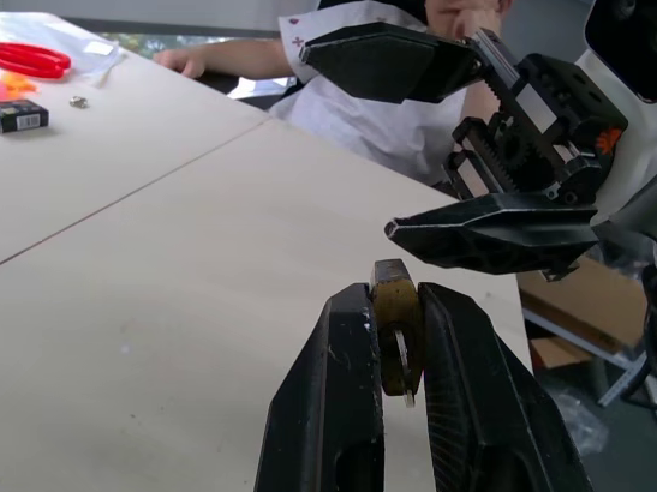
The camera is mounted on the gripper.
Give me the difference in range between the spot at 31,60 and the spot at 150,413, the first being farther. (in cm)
Approx. 26.5 centimeters
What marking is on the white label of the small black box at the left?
A barcode
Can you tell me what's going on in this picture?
A black gripper holds a small yellowish metal-looking object over a pale tabletop, with another open gripper nearby and a person in a white top at the table's edge.
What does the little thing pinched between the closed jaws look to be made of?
It looks like it's made of metal, with a brassy yellow colour.
